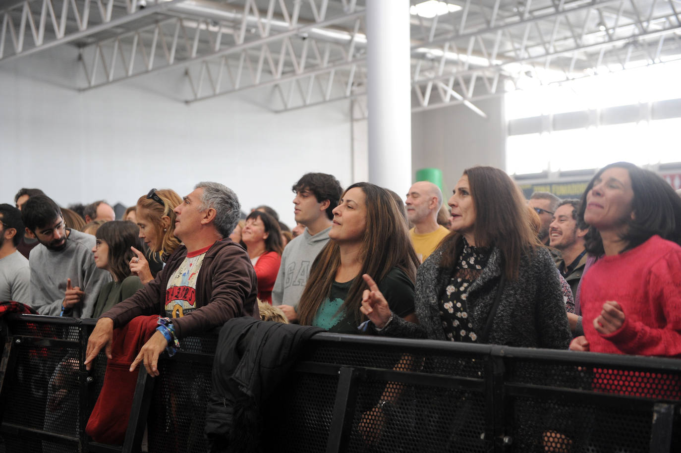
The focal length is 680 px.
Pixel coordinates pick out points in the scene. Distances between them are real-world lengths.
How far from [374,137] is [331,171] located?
548 inches

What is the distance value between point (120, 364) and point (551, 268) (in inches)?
62.2

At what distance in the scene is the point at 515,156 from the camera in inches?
776

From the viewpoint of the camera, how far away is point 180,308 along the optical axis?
274 cm

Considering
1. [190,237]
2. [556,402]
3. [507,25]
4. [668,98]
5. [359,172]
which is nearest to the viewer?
[556,402]

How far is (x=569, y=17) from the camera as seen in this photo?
14.8 metres

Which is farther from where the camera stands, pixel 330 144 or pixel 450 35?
pixel 330 144

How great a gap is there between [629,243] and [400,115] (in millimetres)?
3587

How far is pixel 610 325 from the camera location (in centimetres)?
180

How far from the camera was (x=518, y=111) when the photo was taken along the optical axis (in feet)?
64.3

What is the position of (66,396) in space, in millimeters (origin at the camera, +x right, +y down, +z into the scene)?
(-1091, 677, 2707)

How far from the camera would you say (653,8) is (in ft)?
38.7

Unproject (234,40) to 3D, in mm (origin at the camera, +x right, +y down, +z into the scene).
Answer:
(-2491, -4362, 15945)

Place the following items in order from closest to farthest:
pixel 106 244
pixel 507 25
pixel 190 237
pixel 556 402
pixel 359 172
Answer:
pixel 556 402, pixel 190 237, pixel 106 244, pixel 507 25, pixel 359 172

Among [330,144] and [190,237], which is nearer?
[190,237]

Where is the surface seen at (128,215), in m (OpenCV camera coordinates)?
(-1.81, -0.09, 5.79)

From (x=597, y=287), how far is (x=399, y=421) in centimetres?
74

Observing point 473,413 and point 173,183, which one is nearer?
point 473,413

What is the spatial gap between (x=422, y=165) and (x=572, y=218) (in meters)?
17.9

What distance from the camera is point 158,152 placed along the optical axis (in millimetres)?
15867

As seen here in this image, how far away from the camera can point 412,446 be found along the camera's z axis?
6.20ft

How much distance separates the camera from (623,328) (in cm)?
179

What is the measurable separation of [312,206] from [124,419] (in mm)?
1732
